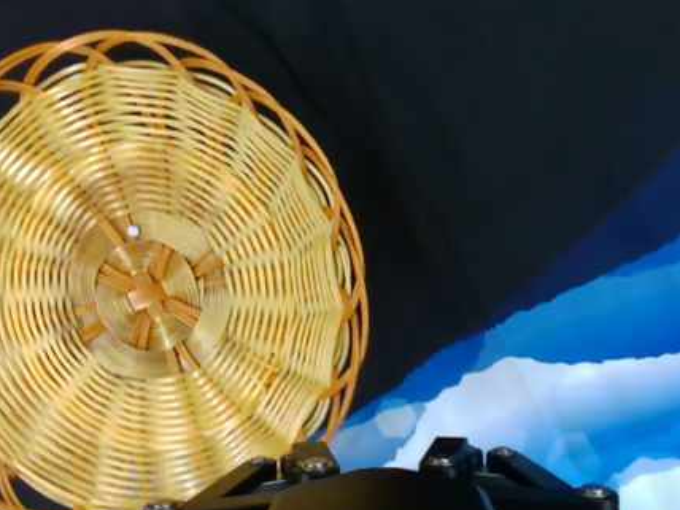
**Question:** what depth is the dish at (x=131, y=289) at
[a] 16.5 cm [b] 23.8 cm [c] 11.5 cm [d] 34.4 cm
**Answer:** d

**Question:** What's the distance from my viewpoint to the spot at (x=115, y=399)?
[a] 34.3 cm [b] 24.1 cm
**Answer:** a

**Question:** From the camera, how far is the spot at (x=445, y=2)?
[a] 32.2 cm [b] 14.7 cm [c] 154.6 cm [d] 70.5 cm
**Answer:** a

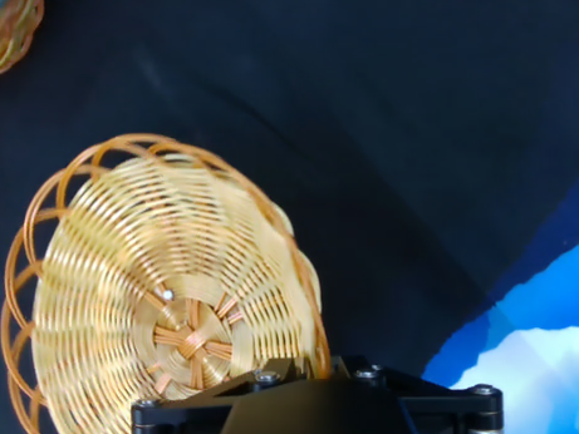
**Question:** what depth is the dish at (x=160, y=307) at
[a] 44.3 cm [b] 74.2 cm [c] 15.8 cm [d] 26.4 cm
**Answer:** d

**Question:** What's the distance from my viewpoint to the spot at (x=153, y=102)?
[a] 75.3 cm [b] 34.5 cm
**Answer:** b

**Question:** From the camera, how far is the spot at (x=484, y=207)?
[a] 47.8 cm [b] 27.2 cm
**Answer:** b

